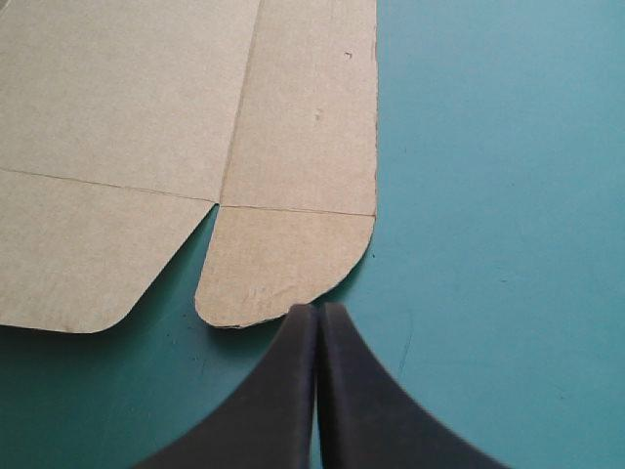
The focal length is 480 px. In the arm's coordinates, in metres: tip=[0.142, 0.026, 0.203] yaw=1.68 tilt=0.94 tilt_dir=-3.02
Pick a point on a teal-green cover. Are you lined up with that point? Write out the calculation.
Teal-green cover: at (489, 194)
Spot straight below the gripper: (317, 426)
Error right in the picture ≈ 0.101 m
Error up in the picture ≈ 0.127 m
Picture right, in the arm's axes = (cos(yaw), sin(yaw)) = (cos(1.68), sin(1.68)) = (-0.109, 0.994)
Picture up, in the arm's axes = (-sin(yaw), cos(yaw)) = (-0.994, -0.109)
Move = error right × picture right + error up × picture up = 0.101 × (-0.109, 0.994) + 0.127 × (-0.994, -0.109) = (-0.137, 0.087) m
Target = tip + move = (0.142, 0.026) + (-0.137, 0.087) = (0.005, 0.113) m
Distance to move = √((-0.137)² + 0.087²) = 0.162 m
Lined up (within 0.02 m)? 0.162 ≥ 0.02, so no
